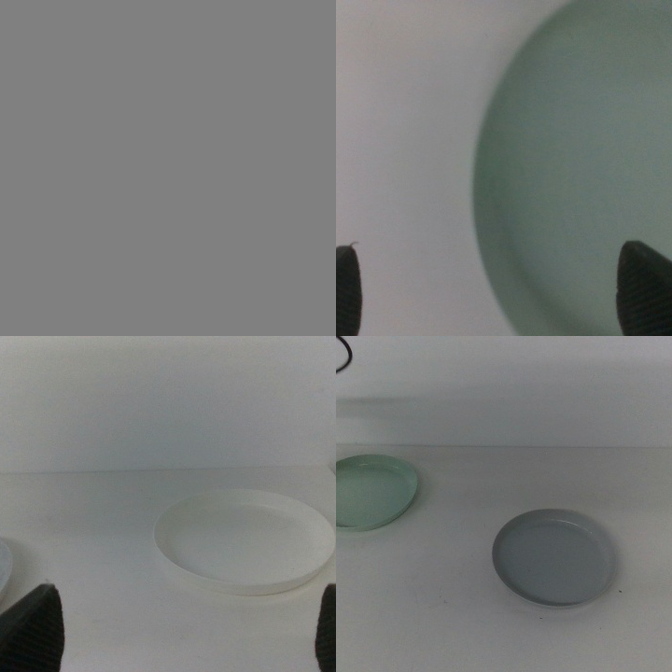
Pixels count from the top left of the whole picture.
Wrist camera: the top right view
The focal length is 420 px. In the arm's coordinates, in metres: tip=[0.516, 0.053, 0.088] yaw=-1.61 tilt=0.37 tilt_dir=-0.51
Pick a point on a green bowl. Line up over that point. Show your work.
Green bowl: at (633, 140)
Spot straight below the gripper: (458, 234)
Offset right in the picture ≈ 0.081 m
Offset up in the picture ≈ 0.039 m
Picture right, in the arm's axes = (cos(yaw), sin(yaw)) = (cos(-1.61), sin(-1.61)) = (-0.039, -0.999)
Picture up, in the arm's axes = (-sin(yaw), cos(yaw)) = (0.999, -0.039)
Move = offset right * picture right + offset up * picture up = 0.081 * (-0.039, -0.999) + 0.039 * (0.999, -0.039) = (0.036, -0.082) m
New position = tip + move = (0.516, 0.053) + (0.036, -0.082) = (0.552, -0.029) m
Length of the move = sqrt(0.036^2 + (-0.082)^2) = 0.090 m
Already lined up (within 0.02 m)? 0.090 >= 0.02, so no
